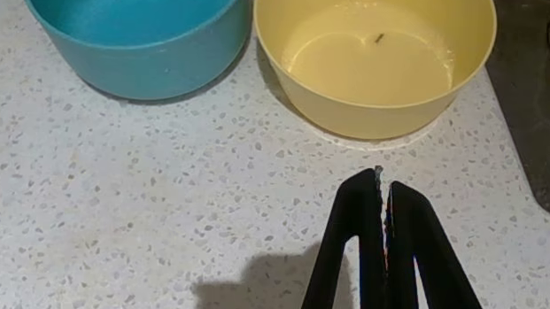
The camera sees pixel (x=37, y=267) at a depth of 28.5 cm.
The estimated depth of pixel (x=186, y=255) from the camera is 28.5 cm.
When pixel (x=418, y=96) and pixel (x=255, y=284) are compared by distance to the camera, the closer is pixel (x=255, y=284).
